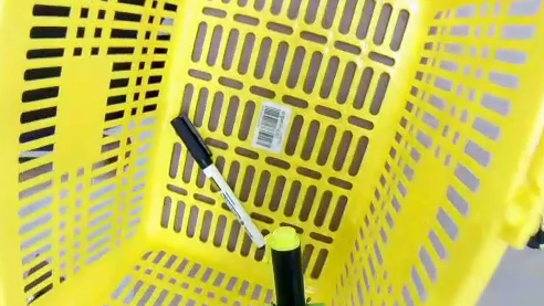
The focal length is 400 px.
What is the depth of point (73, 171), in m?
0.248
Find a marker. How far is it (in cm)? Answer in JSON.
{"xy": [189, 136], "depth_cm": 32.7}
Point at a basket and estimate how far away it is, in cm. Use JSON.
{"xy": [422, 66], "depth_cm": 26.1}
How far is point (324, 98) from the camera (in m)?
0.310
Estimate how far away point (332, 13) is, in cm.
28.4
